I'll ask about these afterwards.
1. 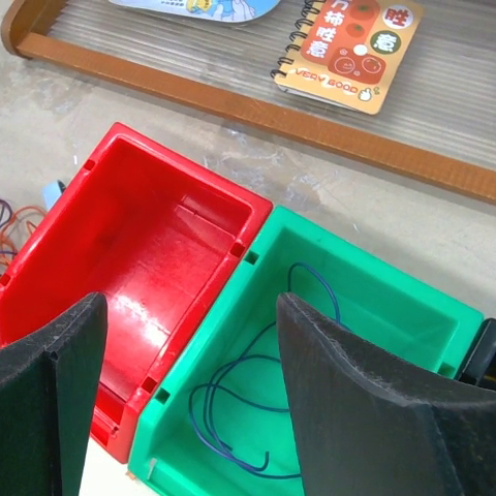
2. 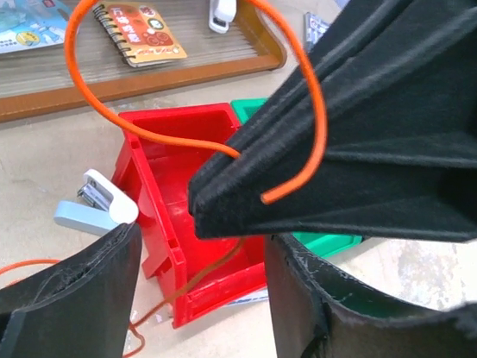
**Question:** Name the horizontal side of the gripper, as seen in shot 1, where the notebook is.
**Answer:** Right.

